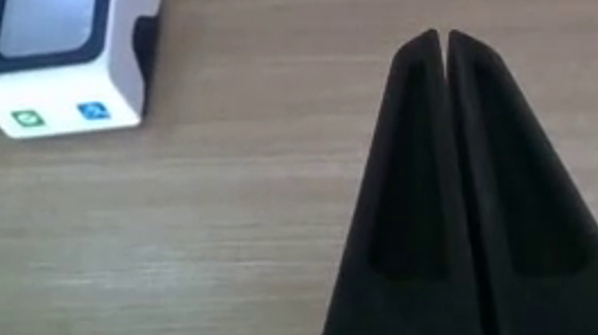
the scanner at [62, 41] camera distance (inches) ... 18.3
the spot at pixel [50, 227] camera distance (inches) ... 18.4
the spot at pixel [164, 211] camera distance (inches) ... 17.9
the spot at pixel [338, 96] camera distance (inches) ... 18.3
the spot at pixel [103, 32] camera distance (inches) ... 18.0
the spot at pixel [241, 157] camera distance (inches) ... 18.1
